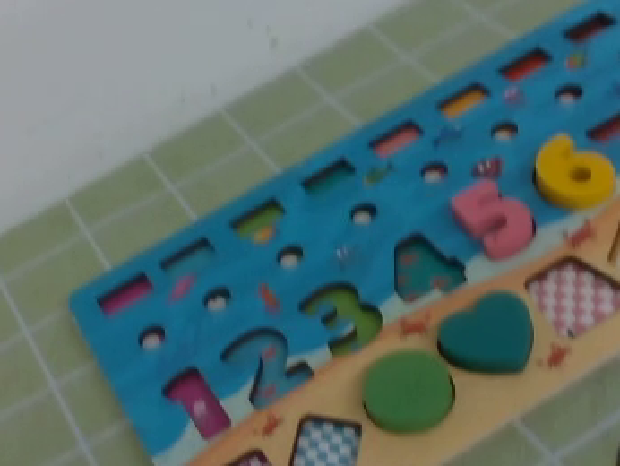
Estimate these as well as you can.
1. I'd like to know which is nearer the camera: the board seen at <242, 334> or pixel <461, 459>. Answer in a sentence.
When the board seen at <242, 334> and pixel <461, 459> are compared by distance to the camera, the closer is pixel <461, 459>.
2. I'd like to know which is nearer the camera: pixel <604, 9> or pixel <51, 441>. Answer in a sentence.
When pixel <604, 9> and pixel <51, 441> are compared by distance to the camera, the closer is pixel <51, 441>.
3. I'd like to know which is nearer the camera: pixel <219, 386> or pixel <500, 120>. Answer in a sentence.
When pixel <219, 386> and pixel <500, 120> are compared by distance to the camera, the closer is pixel <219, 386>.
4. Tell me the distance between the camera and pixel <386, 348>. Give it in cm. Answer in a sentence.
The estimated depth of pixel <386, 348> from the camera is 45.7 cm.
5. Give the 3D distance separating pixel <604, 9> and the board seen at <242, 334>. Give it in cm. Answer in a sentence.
The distance of pixel <604, 9> from the board seen at <242, 334> is about 27.8 cm.
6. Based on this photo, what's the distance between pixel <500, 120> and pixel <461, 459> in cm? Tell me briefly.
Going straight from pixel <500, 120> to pixel <461, 459> covers 20.4 cm.
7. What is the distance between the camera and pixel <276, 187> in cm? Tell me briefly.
The photo places pixel <276, 187> at a depth of 55.3 cm.
